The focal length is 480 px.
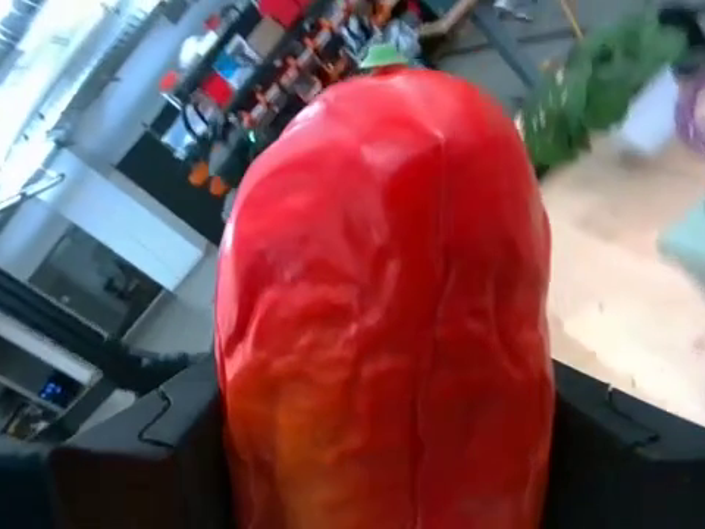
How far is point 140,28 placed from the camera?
12.761ft

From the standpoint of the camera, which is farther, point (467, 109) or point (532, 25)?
point (532, 25)

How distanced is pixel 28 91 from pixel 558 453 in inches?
179.63

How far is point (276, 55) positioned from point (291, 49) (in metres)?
0.07

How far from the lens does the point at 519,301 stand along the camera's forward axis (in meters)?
0.06

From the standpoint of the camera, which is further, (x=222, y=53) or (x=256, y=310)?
(x=222, y=53)

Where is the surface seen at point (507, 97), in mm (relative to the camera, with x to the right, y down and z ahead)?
(882, -957, 2799)

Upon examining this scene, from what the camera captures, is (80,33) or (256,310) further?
(80,33)

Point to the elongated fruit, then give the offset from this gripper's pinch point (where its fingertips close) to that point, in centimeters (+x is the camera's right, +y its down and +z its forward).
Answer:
[381, 294], offset (0.2, -1.5, -4.7)

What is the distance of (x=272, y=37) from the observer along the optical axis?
1978mm

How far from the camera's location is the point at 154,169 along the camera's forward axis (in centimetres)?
355.0

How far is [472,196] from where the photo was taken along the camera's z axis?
6.2cm

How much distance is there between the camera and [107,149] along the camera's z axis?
4155 millimetres

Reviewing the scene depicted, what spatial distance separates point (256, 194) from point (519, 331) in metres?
0.04

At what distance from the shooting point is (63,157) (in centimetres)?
408.3

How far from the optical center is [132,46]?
391.8 cm

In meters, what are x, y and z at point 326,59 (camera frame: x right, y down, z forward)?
(-0.115, -0.889, 2.061)
